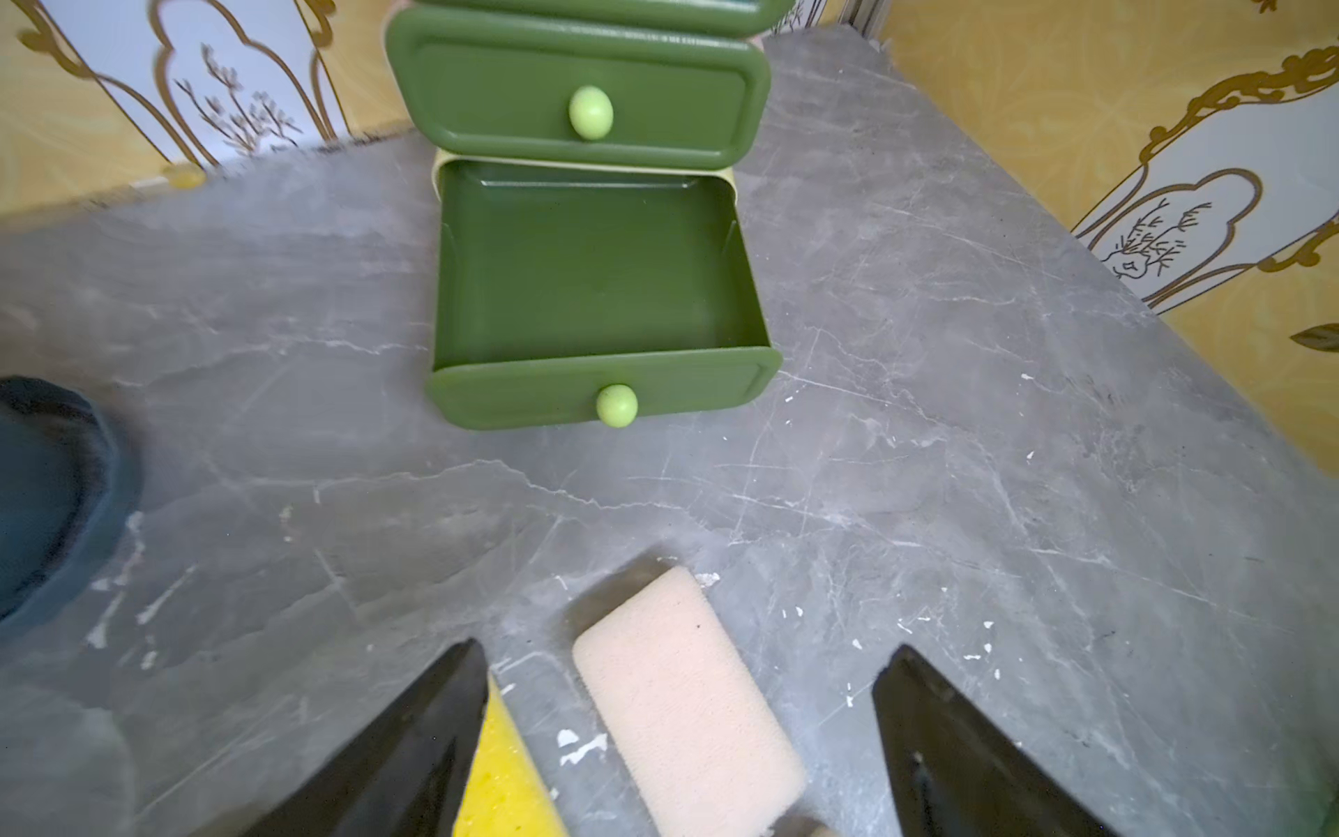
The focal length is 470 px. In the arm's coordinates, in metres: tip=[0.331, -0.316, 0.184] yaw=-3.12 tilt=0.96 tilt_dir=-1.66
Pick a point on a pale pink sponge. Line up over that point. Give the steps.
Pale pink sponge: pixel (704, 748)
Spot straight below the gripper: (622, 669)
Offset right in the image ≈ 0.041 m
Offset up in the image ≈ -0.032 m
Image right, in the arm's axes = (cos(yaw), sin(yaw)) = (cos(-3.12), sin(-3.12)) = (-1.000, -0.022)
Image up, in the arm's axes = (-sin(yaw), cos(yaw)) = (0.022, -1.000)
Move = offset right × image right + offset up × image up = 0.041 × (-1.000, -0.022) + (-0.032) × (0.022, -1.000) = (-0.042, 0.031) m
Target = tip + move = (0.331, -0.316) + (-0.042, 0.031) = (0.289, -0.285) m
Length of the move = √((-0.042)² + 0.031²) = 0.052 m
Lined up before moving (within 0.02 m)? 0.052 ≥ 0.02, so no
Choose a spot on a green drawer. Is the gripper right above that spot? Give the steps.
Green drawer: pixel (490, 74)
Spot straight below the gripper: (622, 669)
Offset right in the image ≈ -0.086 m
Offset up in the image ≈ 0.247 m
Image right, in the arm's axes = (cos(yaw), sin(yaw)) = (cos(-3.12), sin(-3.12)) = (-1.000, -0.022)
Image up, in the arm's axes = (-sin(yaw), cos(yaw)) = (0.022, -1.000)
Move = offset right × image right + offset up × image up = -0.086 × (-1.000, -0.022) + 0.247 × (0.022, -1.000) = (0.091, -0.245) m
Target = tip + move = (0.331, -0.316) + (0.091, -0.245) = (0.422, -0.561) m
Length of the move = √(0.091² + (-0.245)²) = 0.261 m
Lined up (within 0.02 m)? 0.261 ≥ 0.02, so no
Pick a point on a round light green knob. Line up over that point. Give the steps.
Round light green knob: pixel (588, 109)
Spot straight below the gripper: (622, 669)
Offset right in the image ≈ -0.038 m
Offset up in the image ≈ 0.244 m
Image right, in the arm's axes = (cos(yaw), sin(yaw)) = (cos(-3.12), sin(-3.12)) = (-1.000, -0.022)
Image up, in the arm's axes = (-sin(yaw), cos(yaw)) = (0.022, -1.000)
Move = offset right × image right + offset up × image up = -0.038 × (-1.000, -0.022) + 0.244 × (0.022, -1.000) = (0.043, -0.243) m
Target = tip + move = (0.331, -0.316) + (0.043, -0.243) = (0.374, -0.559) m
Length of the move = √(0.043² + (-0.243)²) = 0.247 m
Lined up before moving (within 0.02 m)? 0.247 ≥ 0.02, so no
